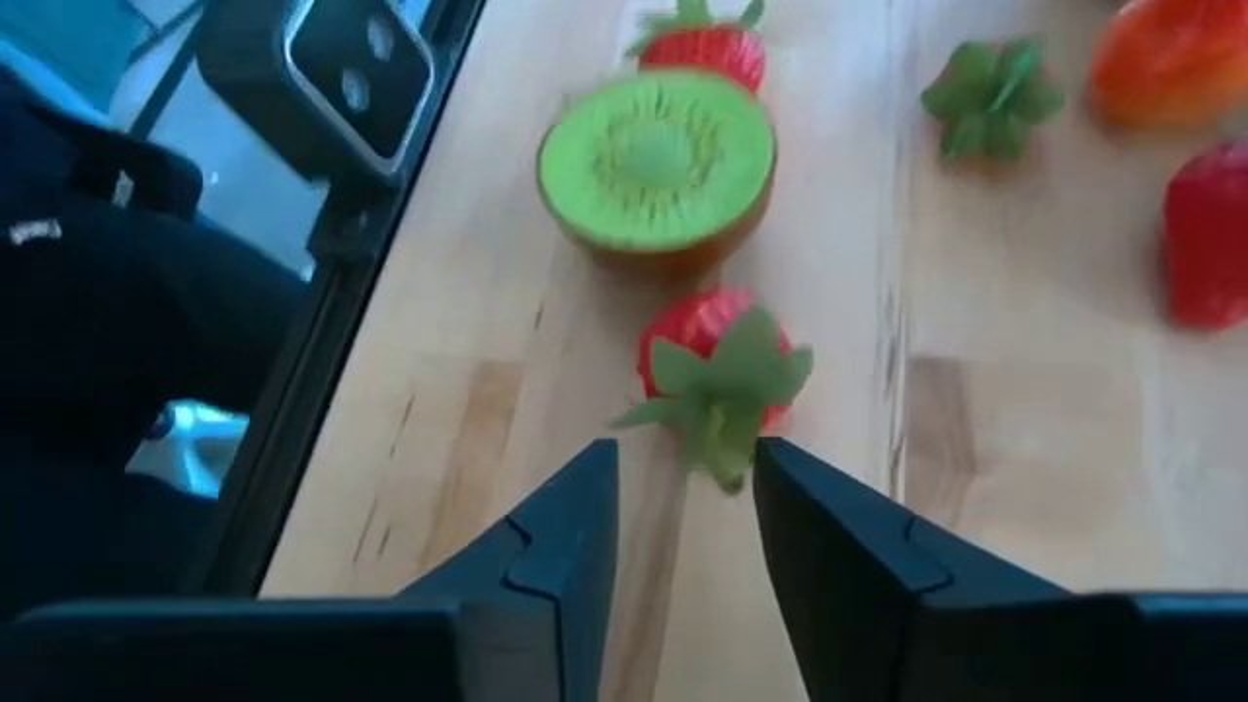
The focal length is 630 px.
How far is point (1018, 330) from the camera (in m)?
0.14
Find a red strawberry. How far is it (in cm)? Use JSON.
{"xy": [1206, 195], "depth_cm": 11.9}
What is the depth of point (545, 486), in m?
0.08
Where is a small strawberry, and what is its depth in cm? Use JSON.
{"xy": [995, 96], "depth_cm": 14.2}
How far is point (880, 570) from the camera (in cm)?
6.3
